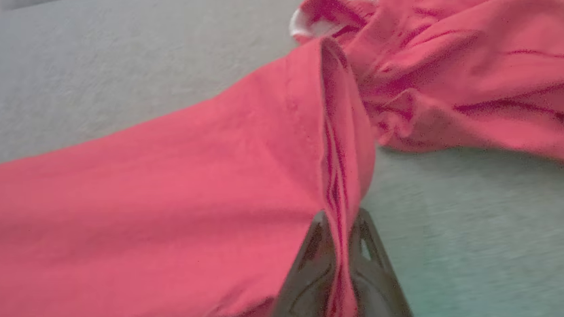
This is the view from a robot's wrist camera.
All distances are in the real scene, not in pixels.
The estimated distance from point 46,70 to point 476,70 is 25.1cm.
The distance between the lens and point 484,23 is 14.6cm.
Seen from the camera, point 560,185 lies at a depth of 13.9cm.
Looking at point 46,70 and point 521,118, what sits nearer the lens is point 521,118.
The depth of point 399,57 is 15.6cm.
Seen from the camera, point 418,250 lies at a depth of 13.0cm.
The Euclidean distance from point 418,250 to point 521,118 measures 8.4cm.
